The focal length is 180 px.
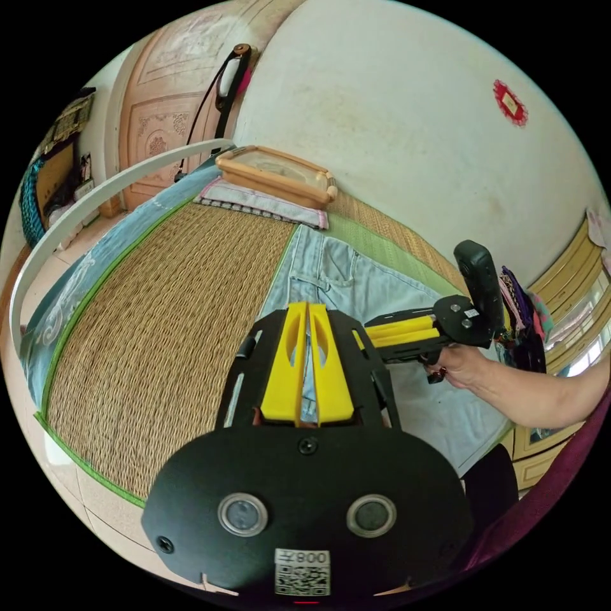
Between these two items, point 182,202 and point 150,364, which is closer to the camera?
point 150,364

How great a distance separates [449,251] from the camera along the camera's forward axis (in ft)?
3.657

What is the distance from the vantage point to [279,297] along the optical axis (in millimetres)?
359

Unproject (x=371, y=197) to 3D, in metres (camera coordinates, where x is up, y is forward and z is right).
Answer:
(0.695, 0.935, 0.395)

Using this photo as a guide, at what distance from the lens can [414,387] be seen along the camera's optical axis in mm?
349

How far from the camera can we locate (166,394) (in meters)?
0.197

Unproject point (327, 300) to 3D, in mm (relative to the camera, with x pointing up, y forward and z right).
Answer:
(21, 387, 44)

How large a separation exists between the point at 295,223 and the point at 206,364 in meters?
0.487

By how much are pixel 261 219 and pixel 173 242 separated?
0.266 m

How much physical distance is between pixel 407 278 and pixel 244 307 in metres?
0.590

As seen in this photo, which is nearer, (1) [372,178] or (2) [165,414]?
(2) [165,414]

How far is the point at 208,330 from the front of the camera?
279mm

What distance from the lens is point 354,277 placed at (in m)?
0.489

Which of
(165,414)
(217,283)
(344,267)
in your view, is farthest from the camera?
(344,267)

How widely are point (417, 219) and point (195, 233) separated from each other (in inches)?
50.00

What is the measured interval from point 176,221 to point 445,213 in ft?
4.767

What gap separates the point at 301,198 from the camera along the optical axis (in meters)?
0.577

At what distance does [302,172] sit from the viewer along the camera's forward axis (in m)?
0.747

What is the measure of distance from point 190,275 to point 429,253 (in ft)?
4.185

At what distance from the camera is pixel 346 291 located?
0.439 meters

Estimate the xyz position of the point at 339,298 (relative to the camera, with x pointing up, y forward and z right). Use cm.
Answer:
(2.9, 41.1, 7.5)

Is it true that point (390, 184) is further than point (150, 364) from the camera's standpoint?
Yes

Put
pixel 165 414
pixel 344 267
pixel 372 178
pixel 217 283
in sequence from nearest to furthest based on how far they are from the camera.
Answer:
pixel 165 414 < pixel 217 283 < pixel 344 267 < pixel 372 178
